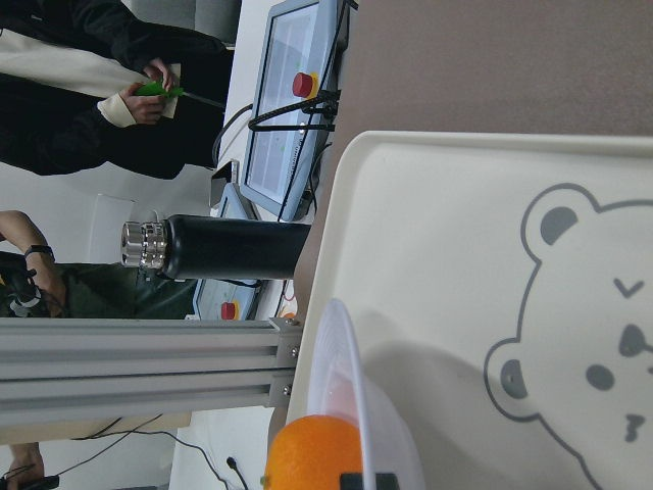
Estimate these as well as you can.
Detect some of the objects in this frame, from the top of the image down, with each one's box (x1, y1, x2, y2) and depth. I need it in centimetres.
1. white bear tray: [291, 133, 653, 490]; 22.2 cm
2. black water bottle: [121, 215, 310, 280]; 50.4 cm
3. white plastic bowl: [307, 299, 425, 490]; 26.1 cm
4. orange fruit: [262, 415, 362, 490]; 19.4 cm

